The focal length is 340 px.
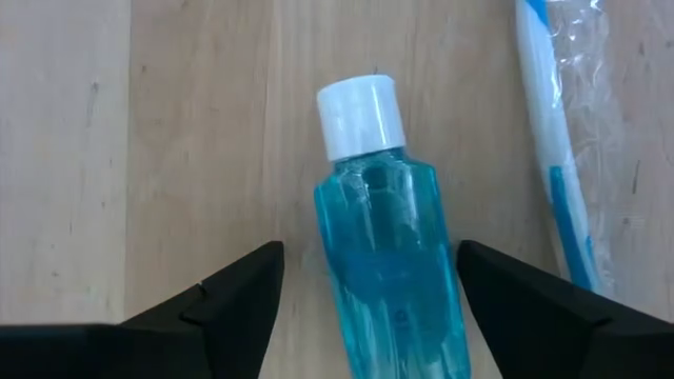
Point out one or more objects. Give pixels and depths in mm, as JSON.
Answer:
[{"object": "white cap", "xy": [361, 114], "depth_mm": 94}]

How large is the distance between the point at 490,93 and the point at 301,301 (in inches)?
3.37

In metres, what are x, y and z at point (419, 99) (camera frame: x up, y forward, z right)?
(0.028, 0.101, 0.024)

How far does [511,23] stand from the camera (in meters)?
0.098

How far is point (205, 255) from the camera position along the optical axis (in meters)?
0.109

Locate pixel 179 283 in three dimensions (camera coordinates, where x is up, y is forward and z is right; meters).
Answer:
(-0.030, 0.111, -0.052)

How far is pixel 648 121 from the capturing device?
0.097 m

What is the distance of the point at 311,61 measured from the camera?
0.103 metres

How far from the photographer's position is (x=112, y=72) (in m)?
0.107

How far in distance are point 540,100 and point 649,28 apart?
0.121ft

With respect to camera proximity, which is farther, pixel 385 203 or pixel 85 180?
pixel 85 180

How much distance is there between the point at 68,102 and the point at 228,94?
0.053 metres

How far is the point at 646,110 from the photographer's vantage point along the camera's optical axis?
97 mm

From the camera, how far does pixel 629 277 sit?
10.1cm

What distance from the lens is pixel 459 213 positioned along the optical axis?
4.05 inches

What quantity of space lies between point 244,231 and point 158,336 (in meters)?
0.062

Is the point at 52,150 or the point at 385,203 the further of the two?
the point at 52,150
